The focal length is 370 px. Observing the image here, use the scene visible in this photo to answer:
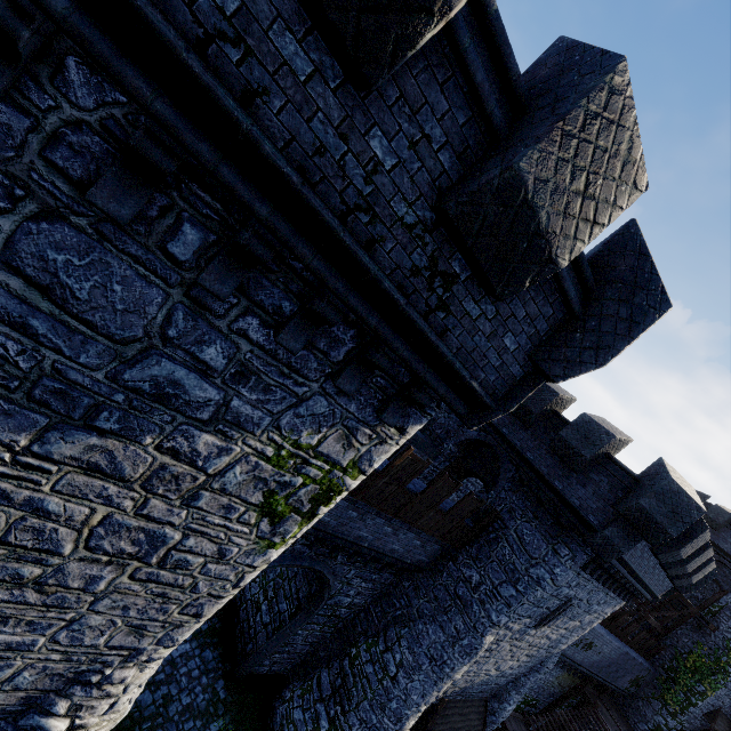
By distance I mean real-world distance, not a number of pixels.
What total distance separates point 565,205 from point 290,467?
185 inches

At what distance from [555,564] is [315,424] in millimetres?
11773

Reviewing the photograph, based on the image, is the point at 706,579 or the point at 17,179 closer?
the point at 17,179

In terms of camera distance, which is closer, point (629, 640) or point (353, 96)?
point (353, 96)

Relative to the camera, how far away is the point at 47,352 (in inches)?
139

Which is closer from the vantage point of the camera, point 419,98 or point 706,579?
point 419,98

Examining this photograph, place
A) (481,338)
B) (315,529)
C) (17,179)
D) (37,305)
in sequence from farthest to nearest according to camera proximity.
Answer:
(315,529) > (481,338) > (37,305) > (17,179)

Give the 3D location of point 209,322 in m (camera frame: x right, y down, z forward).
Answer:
(-1.67, -0.46, 3.91)

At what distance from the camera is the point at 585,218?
3.65m

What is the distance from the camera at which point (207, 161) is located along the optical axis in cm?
284

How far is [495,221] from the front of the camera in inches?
136

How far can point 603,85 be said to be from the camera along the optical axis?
3.01 meters

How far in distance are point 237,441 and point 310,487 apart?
1.55m

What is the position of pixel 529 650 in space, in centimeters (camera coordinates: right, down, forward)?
(719, 1250, 1603)

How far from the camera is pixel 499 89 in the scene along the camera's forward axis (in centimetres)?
330

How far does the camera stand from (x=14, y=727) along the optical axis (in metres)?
6.14

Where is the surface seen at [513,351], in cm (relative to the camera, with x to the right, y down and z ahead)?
(205, -20, 506)

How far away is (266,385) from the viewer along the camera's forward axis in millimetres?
4551

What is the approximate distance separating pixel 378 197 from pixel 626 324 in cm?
391

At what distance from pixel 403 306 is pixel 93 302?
3.03 meters

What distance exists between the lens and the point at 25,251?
121 inches

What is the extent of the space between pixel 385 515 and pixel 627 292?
31.2ft

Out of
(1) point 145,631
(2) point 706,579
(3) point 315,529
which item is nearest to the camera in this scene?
(1) point 145,631
